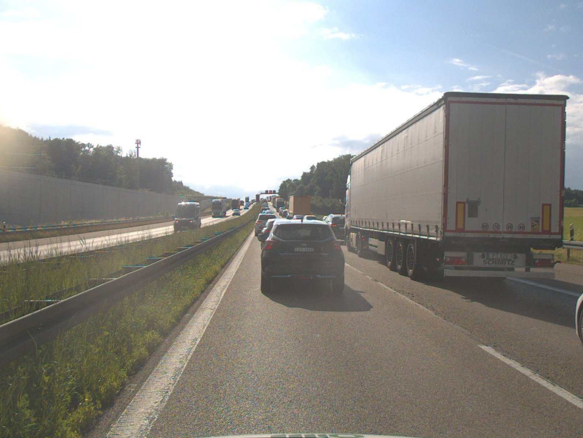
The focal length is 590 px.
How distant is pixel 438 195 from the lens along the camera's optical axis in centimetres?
1244

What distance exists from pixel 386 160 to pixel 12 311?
581 inches

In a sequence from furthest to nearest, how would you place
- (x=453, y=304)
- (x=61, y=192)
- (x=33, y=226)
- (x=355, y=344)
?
1. (x=61, y=192)
2. (x=33, y=226)
3. (x=453, y=304)
4. (x=355, y=344)

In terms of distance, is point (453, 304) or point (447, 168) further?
point (447, 168)

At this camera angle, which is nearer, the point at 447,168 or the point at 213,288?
the point at 447,168

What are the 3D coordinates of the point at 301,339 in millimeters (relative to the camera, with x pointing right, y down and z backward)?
(123, 1469, -7558)

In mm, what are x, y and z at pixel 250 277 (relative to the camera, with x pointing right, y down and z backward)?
(-1060, 1435, -15188)

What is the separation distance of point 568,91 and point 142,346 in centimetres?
1018

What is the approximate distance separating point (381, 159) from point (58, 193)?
59576 millimetres

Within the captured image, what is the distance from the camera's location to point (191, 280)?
38.8ft

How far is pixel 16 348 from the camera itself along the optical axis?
4327 mm

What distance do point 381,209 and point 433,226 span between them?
619 centimetres

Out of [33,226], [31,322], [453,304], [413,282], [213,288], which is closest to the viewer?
[31,322]

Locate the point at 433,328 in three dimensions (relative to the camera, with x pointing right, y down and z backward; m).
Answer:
(2.00, 1.47, -8.32)

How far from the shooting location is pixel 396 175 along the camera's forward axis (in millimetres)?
16841

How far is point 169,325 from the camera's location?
7.99 metres

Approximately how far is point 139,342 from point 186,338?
102cm

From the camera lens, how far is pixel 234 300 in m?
10.9

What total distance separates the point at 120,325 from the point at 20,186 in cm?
5839

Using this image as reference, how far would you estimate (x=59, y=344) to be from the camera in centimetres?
523

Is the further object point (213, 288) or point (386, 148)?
point (386, 148)

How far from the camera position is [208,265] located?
15954 millimetres

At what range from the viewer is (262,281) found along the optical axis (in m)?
14.2
